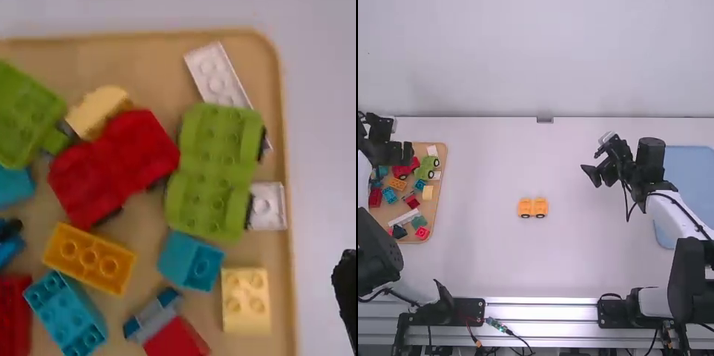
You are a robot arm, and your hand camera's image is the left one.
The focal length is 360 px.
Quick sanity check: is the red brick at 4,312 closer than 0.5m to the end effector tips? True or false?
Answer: True.
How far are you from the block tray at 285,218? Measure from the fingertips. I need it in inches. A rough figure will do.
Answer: 8in.
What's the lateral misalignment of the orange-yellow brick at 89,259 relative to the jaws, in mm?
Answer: Left: 50mm.
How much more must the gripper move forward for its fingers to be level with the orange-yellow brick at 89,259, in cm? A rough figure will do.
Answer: 13cm.
